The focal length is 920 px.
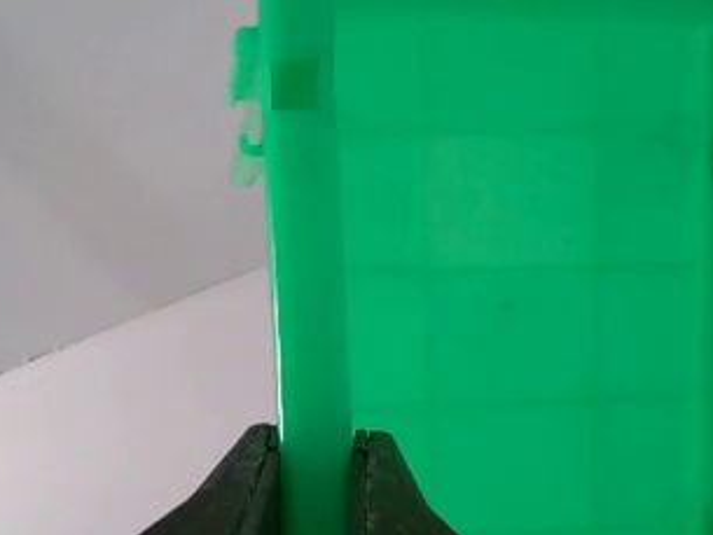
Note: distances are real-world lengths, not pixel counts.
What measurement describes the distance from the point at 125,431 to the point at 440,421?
604mm

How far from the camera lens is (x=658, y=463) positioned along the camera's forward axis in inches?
8.44

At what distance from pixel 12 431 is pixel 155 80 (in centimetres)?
37.4

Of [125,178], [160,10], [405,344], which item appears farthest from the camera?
[125,178]

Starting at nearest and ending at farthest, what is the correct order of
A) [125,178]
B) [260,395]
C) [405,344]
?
[405,344], [125,178], [260,395]

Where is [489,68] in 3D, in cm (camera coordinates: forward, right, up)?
(20.6, 2.9, 4.3)

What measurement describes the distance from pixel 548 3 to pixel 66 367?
69.1cm

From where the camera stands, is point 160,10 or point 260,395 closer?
point 160,10

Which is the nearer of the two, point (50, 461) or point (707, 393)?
point (707, 393)

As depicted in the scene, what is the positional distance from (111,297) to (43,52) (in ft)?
0.91

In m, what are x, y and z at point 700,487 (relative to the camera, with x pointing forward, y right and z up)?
(0.216, 0.082, -0.053)

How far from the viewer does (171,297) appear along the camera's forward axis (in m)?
0.81

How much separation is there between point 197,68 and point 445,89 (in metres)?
0.42

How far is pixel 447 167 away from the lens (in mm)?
206

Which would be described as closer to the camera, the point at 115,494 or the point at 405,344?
the point at 405,344

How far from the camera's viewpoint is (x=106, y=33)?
553mm

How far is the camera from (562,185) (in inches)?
8.29

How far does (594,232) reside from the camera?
0.696 feet

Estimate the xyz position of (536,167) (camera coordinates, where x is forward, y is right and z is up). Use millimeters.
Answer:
(209, 41, 22)

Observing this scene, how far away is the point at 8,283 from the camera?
72.3cm

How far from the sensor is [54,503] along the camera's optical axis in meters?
0.75

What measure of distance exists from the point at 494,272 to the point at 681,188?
0.05 m

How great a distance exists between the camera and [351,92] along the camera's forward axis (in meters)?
0.20
